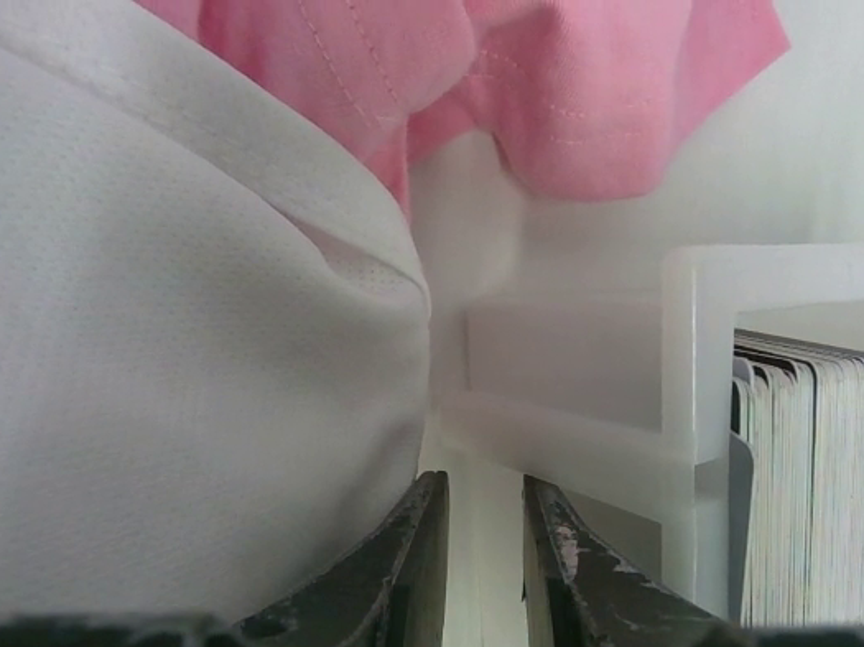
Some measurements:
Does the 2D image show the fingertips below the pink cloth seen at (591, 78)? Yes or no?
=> yes
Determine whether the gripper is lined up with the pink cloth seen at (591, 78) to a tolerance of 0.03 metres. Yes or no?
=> no
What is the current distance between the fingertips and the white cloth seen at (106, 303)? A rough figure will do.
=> 3 inches
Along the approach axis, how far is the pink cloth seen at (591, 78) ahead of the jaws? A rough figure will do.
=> 2 inches
